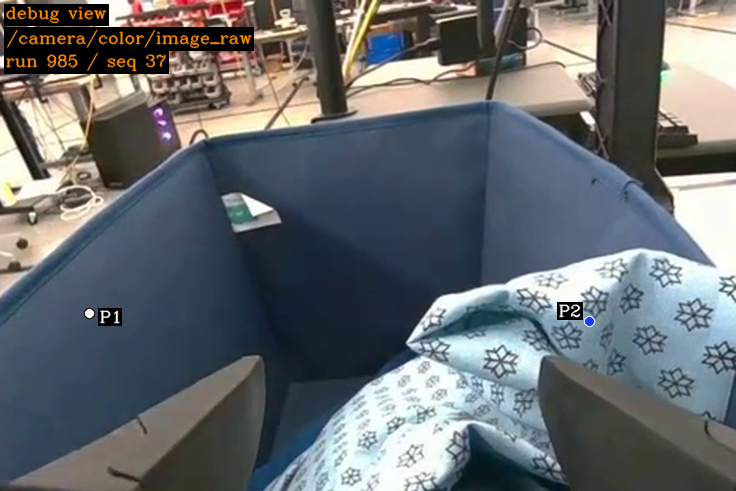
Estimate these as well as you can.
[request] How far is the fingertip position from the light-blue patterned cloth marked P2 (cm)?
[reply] approx. 6.9 centimeters
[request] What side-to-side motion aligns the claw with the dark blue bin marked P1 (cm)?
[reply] left 15.2 centimeters
